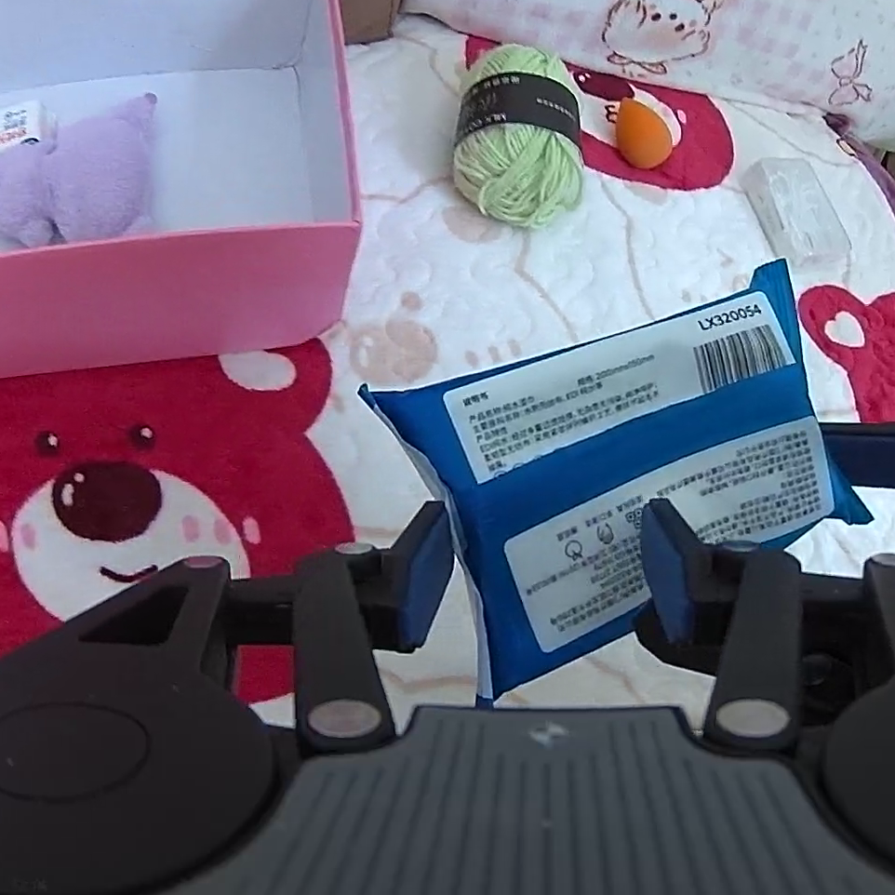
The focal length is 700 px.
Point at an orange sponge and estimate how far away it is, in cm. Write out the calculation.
Pixel: (641, 131)
Edges: (622, 100), (659, 166)
Size in the image = sqrt((659 - 622)^2 + (166 - 100)^2) = 76 px
Physical size ≈ 5.5 cm
Distance from the camera = focal length * physical size / size in the image = 700 * 5.5 / 76 = 50.7 cm
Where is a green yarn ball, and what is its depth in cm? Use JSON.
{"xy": [520, 154], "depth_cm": 37.6}
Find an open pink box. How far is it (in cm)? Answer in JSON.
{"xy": [73, 303], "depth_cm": 23.7}
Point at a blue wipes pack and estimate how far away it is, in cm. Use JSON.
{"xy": [632, 452], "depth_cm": 16.6}
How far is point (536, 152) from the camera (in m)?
0.377
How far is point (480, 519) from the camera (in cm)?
15.5
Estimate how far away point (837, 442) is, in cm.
17.5
